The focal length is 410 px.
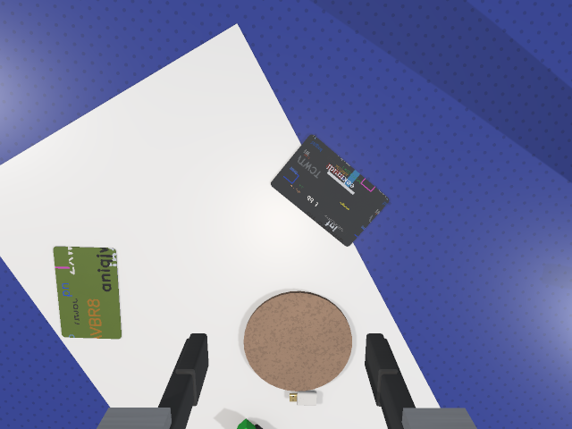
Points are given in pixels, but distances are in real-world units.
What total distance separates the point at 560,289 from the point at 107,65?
1.382 feet

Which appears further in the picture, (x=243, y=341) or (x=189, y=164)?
(x=243, y=341)

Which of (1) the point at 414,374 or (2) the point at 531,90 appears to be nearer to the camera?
(2) the point at 531,90

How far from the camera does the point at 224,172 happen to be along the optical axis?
334mm

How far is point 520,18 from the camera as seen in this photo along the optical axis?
307 mm

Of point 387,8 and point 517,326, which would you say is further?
point 517,326

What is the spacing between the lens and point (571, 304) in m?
0.358

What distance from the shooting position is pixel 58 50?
315 mm

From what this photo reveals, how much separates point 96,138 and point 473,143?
0.999ft

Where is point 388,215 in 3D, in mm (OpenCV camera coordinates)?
(86, 1, 342)

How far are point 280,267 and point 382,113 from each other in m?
0.153

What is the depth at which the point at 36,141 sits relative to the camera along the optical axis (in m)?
0.331

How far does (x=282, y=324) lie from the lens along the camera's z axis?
360mm

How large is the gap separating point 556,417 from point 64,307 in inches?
18.29

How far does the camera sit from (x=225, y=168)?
1.094 ft

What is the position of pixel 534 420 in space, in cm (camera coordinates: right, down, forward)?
(23.4, 19.4, 38.4)

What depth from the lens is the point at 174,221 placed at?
1.128 feet
